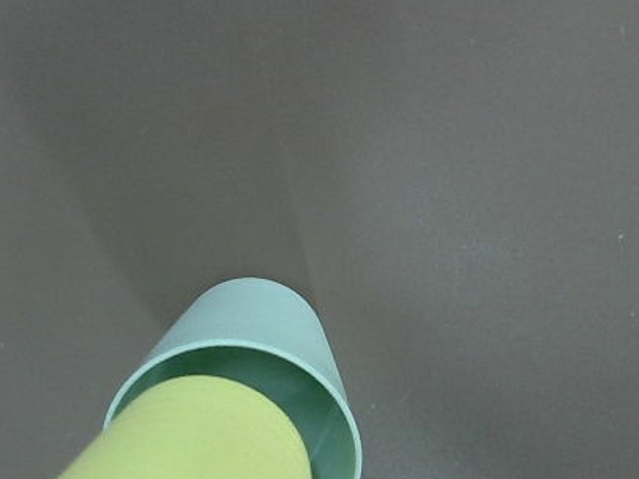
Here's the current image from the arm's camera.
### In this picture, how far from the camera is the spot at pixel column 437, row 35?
26cm.

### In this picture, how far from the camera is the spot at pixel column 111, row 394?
30cm.

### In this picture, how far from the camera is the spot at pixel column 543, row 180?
27cm.

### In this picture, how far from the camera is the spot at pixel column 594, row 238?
28cm.

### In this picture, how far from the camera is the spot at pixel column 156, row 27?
26cm.

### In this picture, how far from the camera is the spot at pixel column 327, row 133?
27cm.

